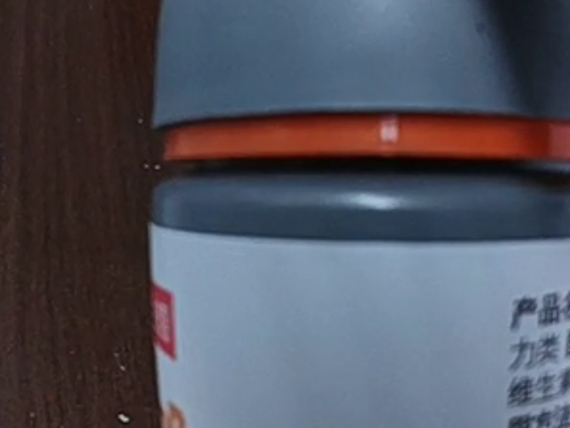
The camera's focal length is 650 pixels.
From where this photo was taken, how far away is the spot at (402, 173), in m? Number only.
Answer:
0.047
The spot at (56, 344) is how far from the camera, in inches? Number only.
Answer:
11.4
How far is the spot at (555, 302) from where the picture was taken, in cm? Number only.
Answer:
4.8
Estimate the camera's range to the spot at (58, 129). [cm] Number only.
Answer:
33.1
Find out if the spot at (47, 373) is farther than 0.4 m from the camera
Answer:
No
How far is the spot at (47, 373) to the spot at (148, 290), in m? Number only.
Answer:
0.066
